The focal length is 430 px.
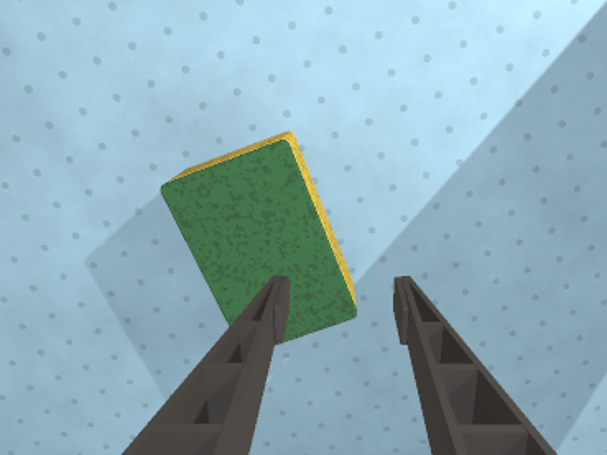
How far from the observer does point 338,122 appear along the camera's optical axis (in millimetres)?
251

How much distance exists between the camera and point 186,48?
24.2cm

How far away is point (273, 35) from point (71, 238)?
0.18 m

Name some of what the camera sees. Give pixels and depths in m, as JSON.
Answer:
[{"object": "sponge", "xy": [264, 234], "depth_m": 0.234}]

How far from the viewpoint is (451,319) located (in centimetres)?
29.2

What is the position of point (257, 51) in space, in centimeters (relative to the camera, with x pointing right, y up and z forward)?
(-2.6, 9.9, 24.0)

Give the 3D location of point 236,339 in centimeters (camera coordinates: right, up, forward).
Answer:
(-1.7, -2.9, 11.7)

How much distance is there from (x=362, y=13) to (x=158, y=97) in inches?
4.94

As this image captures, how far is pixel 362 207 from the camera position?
0.880ft

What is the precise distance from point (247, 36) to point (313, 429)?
0.27 meters

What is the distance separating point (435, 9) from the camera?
8.90 inches

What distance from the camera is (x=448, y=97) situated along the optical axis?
24.2 centimetres

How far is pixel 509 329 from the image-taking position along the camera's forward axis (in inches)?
11.53

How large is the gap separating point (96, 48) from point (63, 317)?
0.18 meters

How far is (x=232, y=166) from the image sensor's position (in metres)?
0.22
